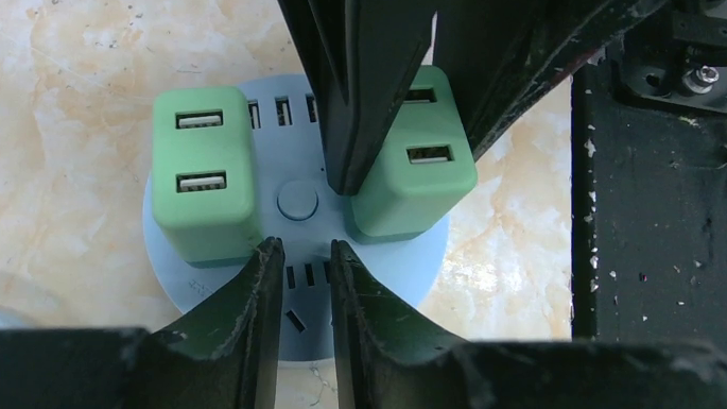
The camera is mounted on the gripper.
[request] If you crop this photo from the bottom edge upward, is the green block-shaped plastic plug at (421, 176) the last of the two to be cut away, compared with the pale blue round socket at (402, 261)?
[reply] yes
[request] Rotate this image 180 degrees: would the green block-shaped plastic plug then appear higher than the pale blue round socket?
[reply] no
